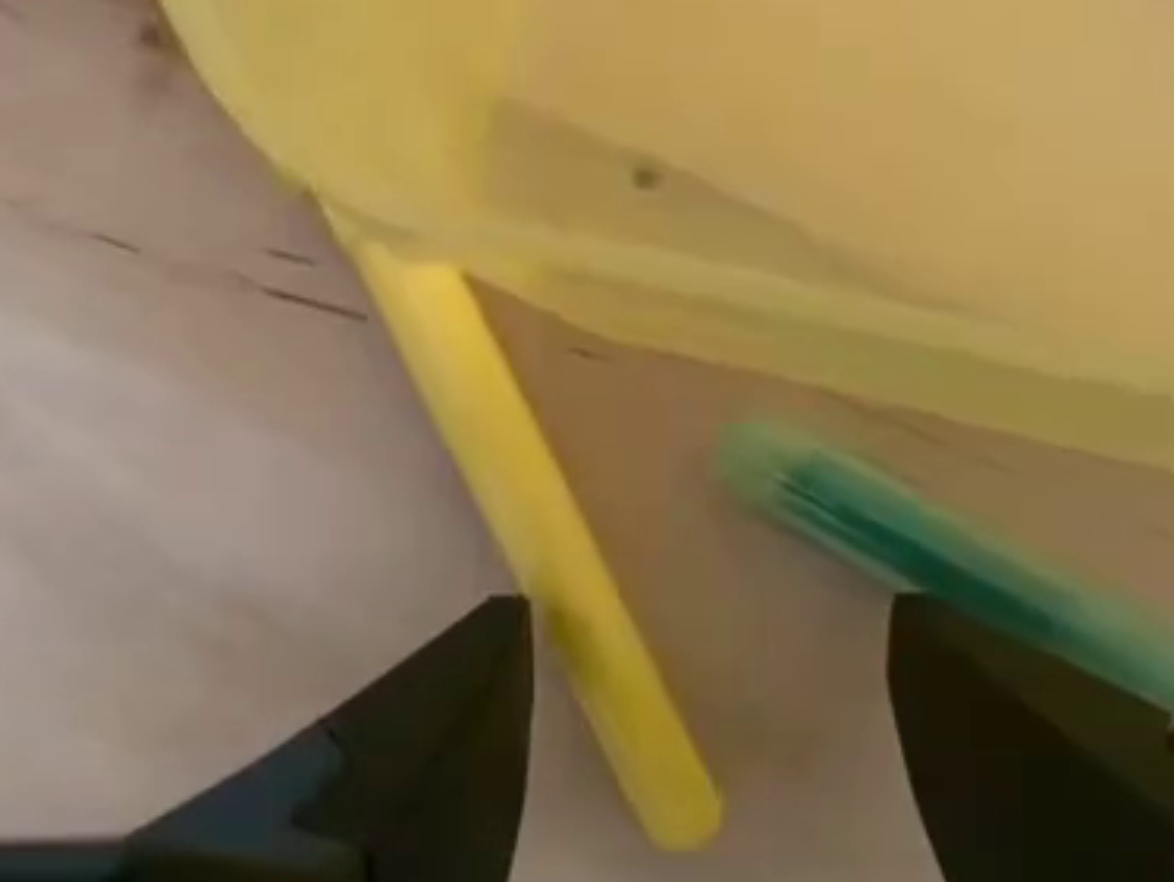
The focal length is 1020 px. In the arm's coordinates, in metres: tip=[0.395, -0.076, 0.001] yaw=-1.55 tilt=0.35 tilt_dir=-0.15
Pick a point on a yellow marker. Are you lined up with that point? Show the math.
Yellow marker: at (535, 563)
Where the gripper would land: (705, 629)
Gap right in the picture ≈ -0.020 m
Gap up in the picture ≈ 0.008 m
Picture right, in the arm's axes = (cos(yaw), sin(yaw)) = (cos(-1.55), sin(-1.55)) = (0.021, -1.000)
Picture up, in the arm's axes = (-sin(yaw), cos(yaw)) = (1.000, 0.021)
Move = gap right × picture right + gap up × picture up = -0.020 × (0.021, -1.000) + 0.008 × (1.000, 0.021) = (0.008, 0.020) m
Target = tip + move = (0.395, -0.076) + (0.008, 0.020) = (0.403, -0.056) m
Distance to move = √(0.008² + 0.020²) = 0.022 m
Lined up (within 0.02 m)? 0.022 ≥ 0.02, so no
